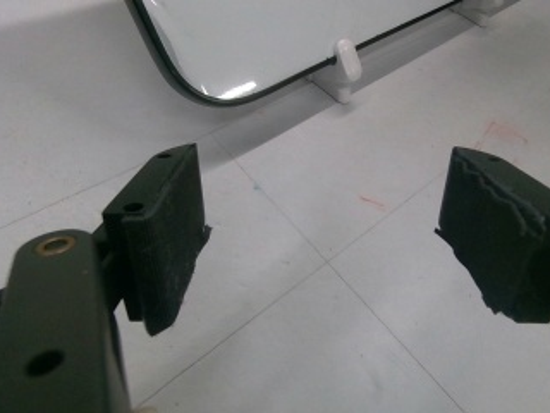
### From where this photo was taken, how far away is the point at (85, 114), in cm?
19.9 cm.

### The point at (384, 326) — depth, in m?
0.148 m.

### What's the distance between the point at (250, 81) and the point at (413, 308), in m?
0.125 m.

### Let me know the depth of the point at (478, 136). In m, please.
0.218 m.

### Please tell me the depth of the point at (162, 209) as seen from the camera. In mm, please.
82 mm.

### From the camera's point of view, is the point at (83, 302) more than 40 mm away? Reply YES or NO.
YES.

